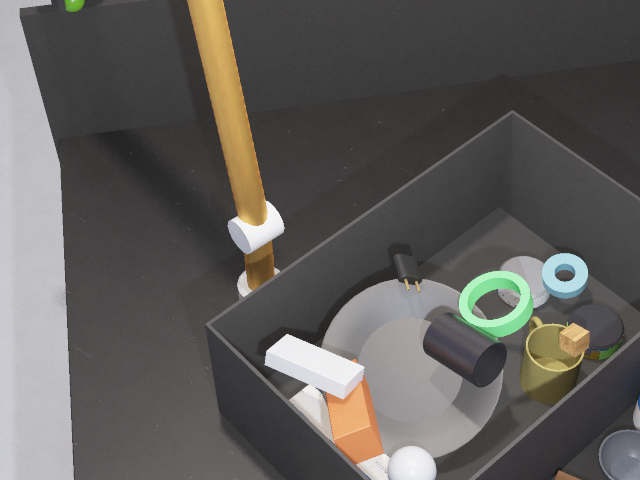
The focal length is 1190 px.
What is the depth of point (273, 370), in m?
1.779
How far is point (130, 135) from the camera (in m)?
2.121
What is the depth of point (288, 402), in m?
1.499
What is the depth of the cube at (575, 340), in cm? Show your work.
Real span ≈ 4.5 cm
Endpoints: (560, 332), (587, 347)
Span in pixels = √((587 - 560)² + (347 - 332)²) = 31 px
Distance = focal length · real span / span in pixels = 1190 · 4.5 / 31 = 172.7 cm
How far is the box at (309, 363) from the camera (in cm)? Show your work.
Real span ≈ 12.8 cm
Endpoints: (271, 347), (357, 384)
Span in pixels = √((357 - 271)² + (384 - 347)²) = 94 px
Distance = focal length · real span / span in pixels = 1190 · 12.8 / 94 = 162.0 cm
